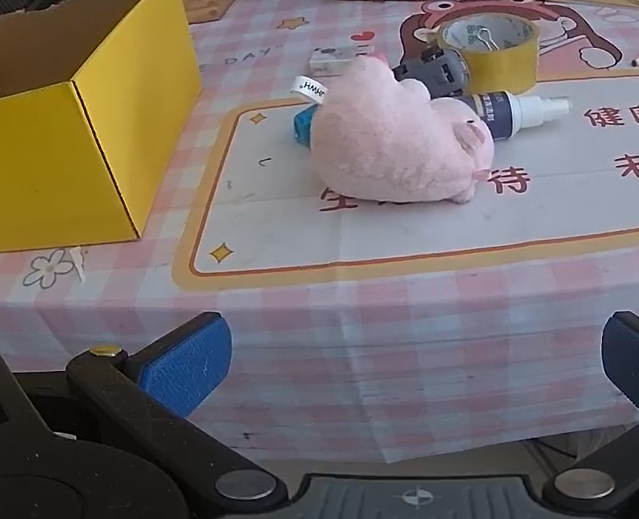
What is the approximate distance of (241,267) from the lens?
1.105ft

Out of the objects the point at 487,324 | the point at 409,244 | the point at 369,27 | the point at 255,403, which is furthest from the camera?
the point at 369,27

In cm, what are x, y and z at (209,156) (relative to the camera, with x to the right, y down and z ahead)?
(-8.4, -7.5, 42.6)

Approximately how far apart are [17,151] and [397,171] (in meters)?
0.233

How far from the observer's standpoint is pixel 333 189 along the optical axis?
0.354 meters

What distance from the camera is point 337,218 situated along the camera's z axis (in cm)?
35.3

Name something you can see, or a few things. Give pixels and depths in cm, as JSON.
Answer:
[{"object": "pink plush toy", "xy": [397, 143], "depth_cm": 30.9}, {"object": "checked tablecloth", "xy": [513, 285], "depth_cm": 29.2}]

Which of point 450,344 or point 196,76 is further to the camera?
point 196,76

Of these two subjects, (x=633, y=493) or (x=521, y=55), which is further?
(x=521, y=55)

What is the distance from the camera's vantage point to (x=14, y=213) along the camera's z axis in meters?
0.355

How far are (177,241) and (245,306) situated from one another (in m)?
0.077

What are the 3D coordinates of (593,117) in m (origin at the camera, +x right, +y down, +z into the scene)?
(0.203, -0.103, 0.385)

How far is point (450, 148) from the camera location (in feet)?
1.025

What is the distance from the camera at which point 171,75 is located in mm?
436

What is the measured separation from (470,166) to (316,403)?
0.179 m

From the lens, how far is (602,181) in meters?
0.334

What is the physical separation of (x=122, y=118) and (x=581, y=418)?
365mm

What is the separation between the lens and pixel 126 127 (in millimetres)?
355
